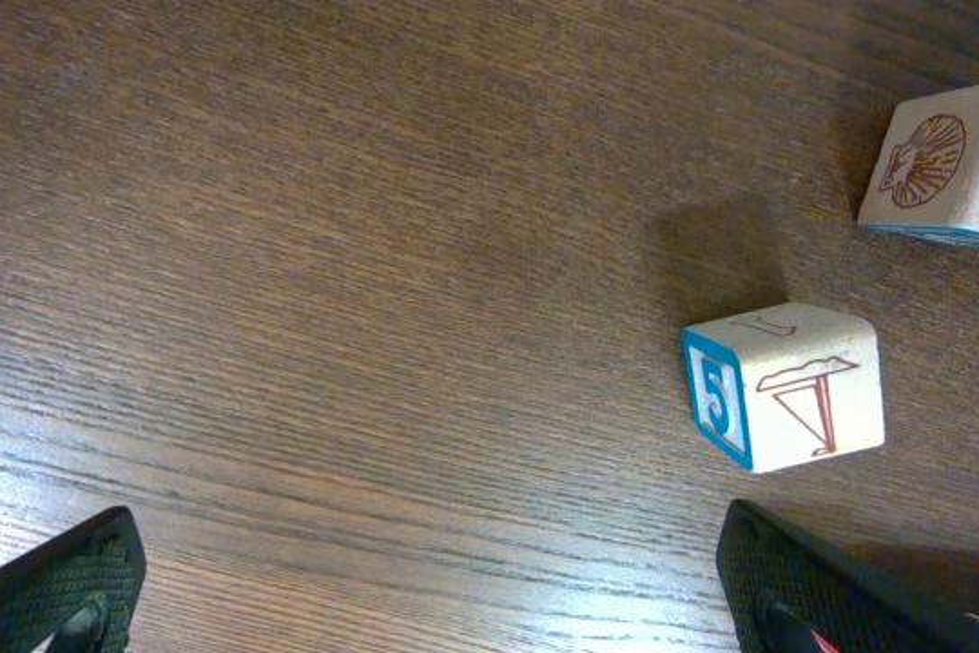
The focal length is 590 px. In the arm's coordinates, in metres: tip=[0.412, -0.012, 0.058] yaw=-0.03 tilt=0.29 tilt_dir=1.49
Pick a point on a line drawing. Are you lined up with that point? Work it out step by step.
Line drawing: at (805, 378)
Spot straight below the gripper: (428, 410)
Gap right in the picture ≈ 0.082 m
Gap up in the picture ≈ 0.018 m
Picture right, in the arm's axes = (cos(yaw), sin(yaw)) = (cos(-0.03), sin(-0.03)) = (1.000, -0.030)
Picture up, in the arm's axes = (-sin(yaw), cos(yaw)) = (0.030, 1.000)
Move = gap right × picture right + gap up × picture up = 0.082 × (1.000, -0.030) + 0.018 × (0.030, 1.000) = (0.083, 0.016) m
New position = tip + move = (0.412, -0.012) + (0.083, 0.016) = (0.495, 0.004) m
Distance to move = √(0.083² + 0.016²) = 0.085 m
Lined up (within 0.02 m)? 0.085 ≥ 0.02, so no
